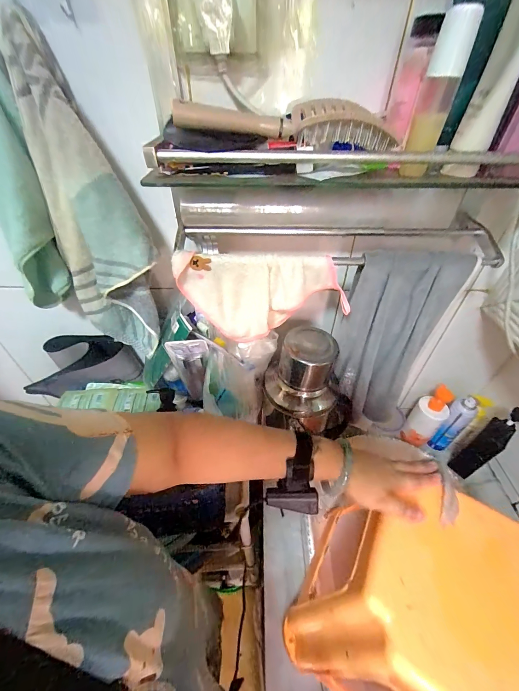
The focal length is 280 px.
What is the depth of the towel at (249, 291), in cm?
43.4
